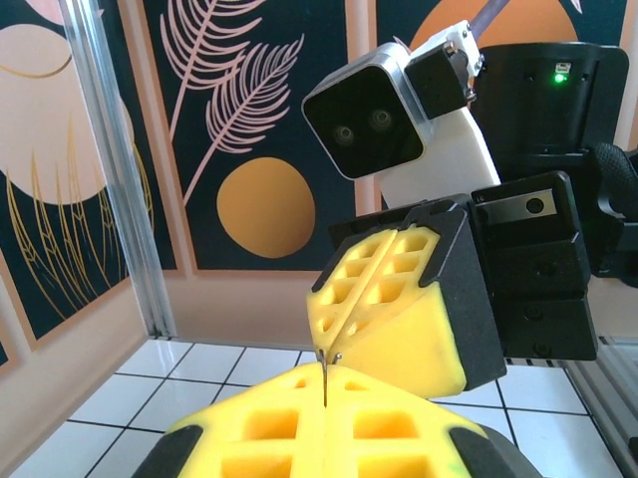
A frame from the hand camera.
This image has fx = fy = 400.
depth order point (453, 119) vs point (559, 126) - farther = point (559, 126)
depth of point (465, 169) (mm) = 165
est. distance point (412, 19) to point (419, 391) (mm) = 559
